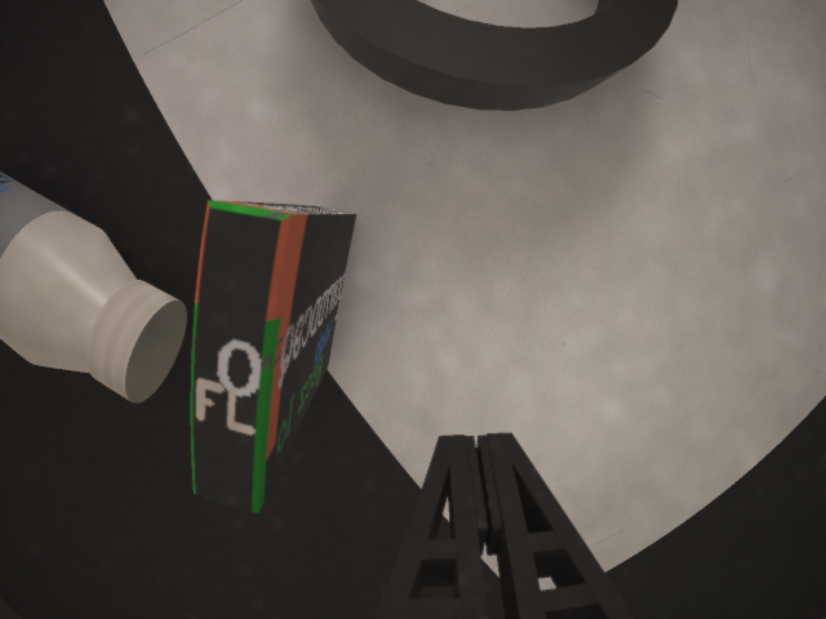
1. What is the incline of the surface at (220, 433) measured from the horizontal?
0 degrees
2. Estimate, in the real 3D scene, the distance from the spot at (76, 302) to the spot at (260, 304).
7.0 centimetres
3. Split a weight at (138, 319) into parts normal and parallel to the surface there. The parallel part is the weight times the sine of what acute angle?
50 degrees
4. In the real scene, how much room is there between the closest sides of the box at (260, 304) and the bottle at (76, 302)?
2.9 centimetres
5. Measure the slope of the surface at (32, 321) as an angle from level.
22 degrees
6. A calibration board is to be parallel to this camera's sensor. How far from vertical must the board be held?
77 degrees
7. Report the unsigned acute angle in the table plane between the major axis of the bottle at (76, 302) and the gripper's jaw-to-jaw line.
27 degrees
